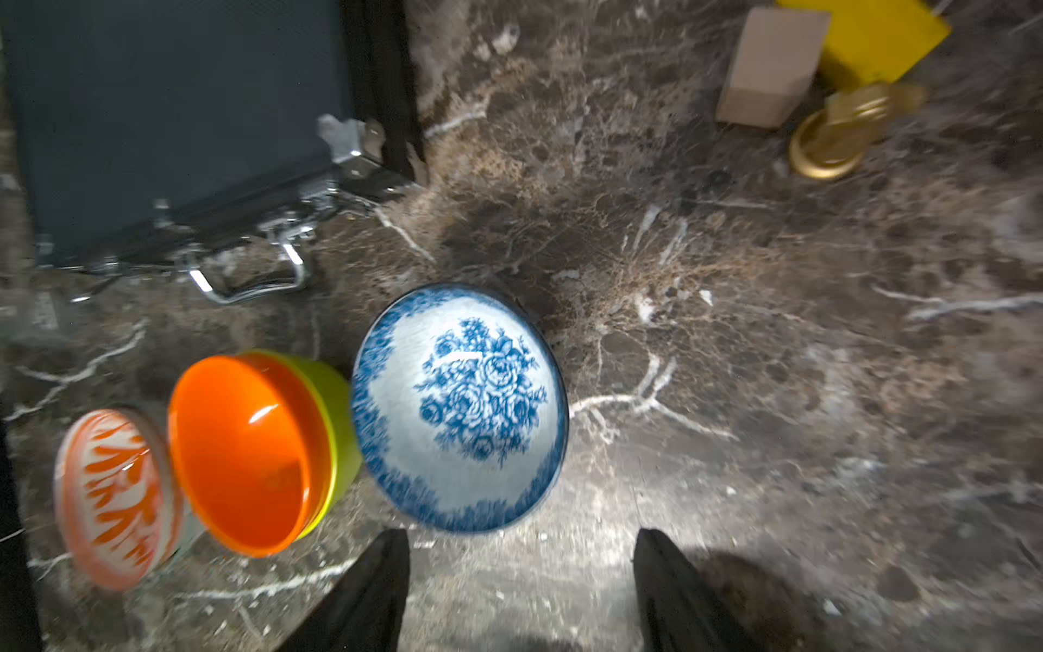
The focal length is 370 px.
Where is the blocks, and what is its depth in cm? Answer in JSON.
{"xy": [771, 67], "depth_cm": 14.9}
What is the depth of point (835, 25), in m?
0.153
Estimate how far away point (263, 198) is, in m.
0.202
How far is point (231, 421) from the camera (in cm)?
23.4
